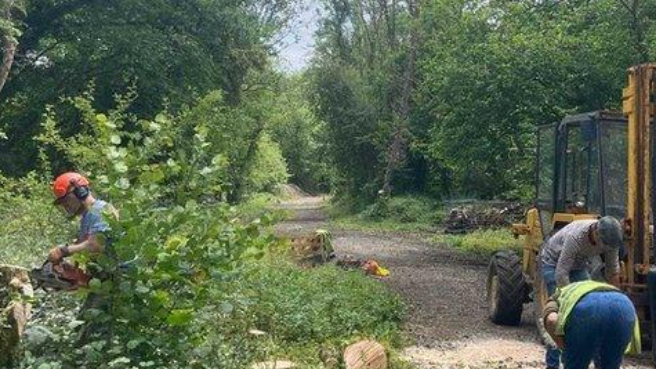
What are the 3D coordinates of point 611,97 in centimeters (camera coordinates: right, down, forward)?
(570, -176, 1569)

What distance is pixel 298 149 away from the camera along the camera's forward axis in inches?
2384

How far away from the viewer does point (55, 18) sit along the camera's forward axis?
84.3ft

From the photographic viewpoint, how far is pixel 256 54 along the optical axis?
94.2ft

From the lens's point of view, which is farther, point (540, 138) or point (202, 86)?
point (202, 86)

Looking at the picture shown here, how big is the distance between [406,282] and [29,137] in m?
14.6

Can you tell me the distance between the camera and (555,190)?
925 cm

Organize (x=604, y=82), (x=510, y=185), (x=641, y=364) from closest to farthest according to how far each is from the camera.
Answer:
(x=641, y=364) < (x=604, y=82) < (x=510, y=185)

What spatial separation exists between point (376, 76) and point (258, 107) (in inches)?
306

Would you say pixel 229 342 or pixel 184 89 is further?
pixel 184 89

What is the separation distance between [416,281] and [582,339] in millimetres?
9087

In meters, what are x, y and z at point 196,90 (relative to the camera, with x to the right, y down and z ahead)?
(-4.04, -2.95, 26.44)

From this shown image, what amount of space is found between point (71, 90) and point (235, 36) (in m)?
5.40

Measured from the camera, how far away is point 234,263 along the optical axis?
5.62 meters

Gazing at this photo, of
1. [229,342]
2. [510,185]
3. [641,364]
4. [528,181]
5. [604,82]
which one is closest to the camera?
[229,342]

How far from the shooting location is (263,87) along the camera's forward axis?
3118cm

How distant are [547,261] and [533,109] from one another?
11.0 metres

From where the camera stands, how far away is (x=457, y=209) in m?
27.5

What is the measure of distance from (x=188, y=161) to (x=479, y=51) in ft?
42.7

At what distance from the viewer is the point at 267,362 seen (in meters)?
6.31

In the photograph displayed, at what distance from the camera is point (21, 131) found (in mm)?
24836

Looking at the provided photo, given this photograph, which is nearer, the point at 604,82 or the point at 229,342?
the point at 229,342

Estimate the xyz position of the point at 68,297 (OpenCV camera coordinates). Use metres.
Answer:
(-1.77, 0.79, 5.93)
